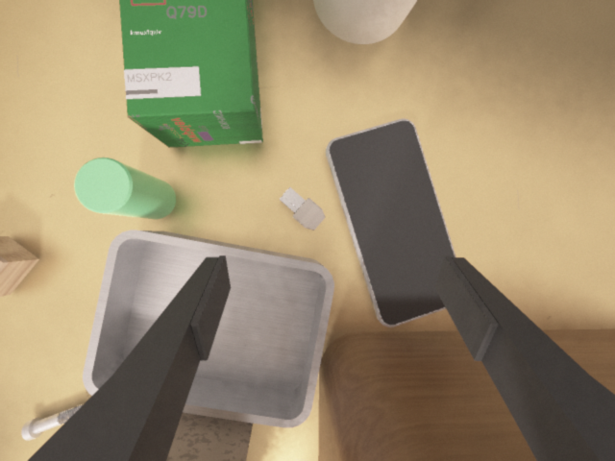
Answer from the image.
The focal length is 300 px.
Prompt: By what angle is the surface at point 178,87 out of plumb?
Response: ~90°

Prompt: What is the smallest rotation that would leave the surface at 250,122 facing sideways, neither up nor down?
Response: ~0°

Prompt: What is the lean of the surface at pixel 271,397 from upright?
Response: ~0°

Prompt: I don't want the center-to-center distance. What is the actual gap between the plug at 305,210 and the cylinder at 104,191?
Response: ~8 cm

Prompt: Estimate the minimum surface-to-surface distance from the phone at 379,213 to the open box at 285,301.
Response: ~3 cm

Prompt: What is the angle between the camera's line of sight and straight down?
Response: ~4°

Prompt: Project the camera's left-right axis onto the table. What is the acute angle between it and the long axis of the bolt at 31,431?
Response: ~20°

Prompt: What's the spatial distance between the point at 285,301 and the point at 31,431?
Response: ~19 cm

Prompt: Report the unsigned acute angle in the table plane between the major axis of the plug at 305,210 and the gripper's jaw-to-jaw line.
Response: ~41°

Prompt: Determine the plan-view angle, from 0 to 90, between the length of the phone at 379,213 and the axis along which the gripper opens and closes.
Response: ~72°

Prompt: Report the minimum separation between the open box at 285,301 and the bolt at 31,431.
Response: ~3 cm

